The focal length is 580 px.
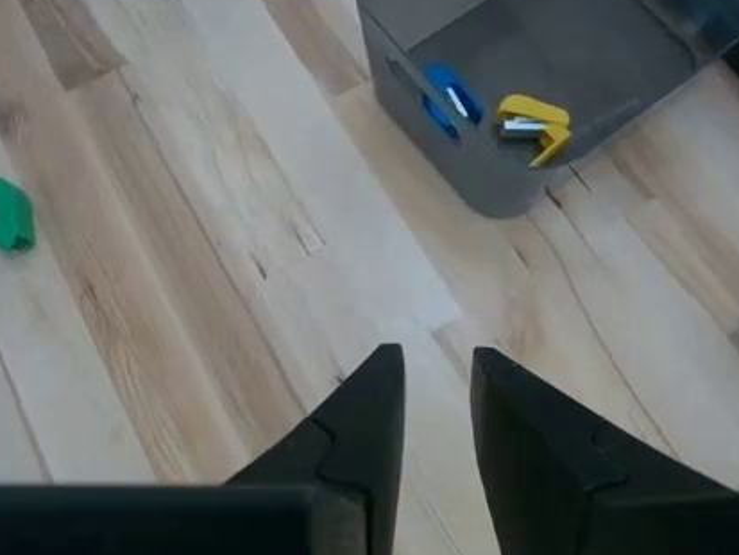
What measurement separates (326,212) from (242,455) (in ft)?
0.45

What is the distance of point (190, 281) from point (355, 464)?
10.65 inches

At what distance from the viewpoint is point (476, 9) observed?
0.36 m

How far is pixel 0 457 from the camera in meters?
0.29

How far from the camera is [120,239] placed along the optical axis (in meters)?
0.32

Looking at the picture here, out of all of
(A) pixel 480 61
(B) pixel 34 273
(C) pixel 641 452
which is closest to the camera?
(C) pixel 641 452

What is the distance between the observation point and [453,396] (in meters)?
0.30

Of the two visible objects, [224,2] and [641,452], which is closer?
[641,452]

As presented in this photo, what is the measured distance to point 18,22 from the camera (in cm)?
36.3

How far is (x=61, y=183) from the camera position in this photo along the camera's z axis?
33.3cm

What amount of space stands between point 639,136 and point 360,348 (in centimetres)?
20.7

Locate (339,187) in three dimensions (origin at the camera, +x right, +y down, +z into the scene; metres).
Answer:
(-0.017, -0.051, 0.331)

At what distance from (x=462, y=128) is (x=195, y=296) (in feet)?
0.54

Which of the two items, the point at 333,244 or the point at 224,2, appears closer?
the point at 333,244

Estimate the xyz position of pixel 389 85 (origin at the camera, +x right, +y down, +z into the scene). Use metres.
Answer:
(0.011, -0.103, 0.310)

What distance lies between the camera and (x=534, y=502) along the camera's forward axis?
0.07 meters

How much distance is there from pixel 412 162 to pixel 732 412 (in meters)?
0.22

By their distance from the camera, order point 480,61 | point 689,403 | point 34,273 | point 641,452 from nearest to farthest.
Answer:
point 641,452
point 689,403
point 34,273
point 480,61

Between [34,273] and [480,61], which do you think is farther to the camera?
[480,61]

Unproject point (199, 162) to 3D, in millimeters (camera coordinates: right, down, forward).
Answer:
(-97, -66, 336)

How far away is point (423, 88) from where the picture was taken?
270mm

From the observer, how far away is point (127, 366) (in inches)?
11.97

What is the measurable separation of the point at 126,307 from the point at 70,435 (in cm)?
6.9
